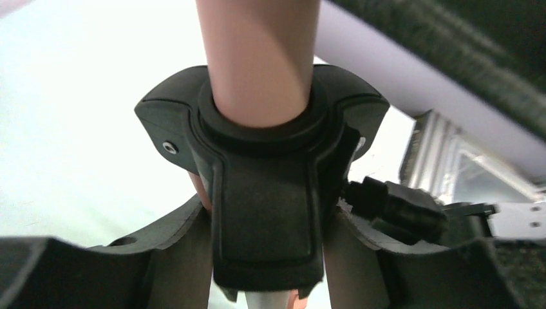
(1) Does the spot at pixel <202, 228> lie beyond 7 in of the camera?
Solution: no
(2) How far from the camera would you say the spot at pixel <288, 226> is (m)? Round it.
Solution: 0.09 m
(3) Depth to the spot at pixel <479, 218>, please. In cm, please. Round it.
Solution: 35 cm
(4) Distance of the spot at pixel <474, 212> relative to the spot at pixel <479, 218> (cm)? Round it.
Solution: 1 cm
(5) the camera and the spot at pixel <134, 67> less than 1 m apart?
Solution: yes
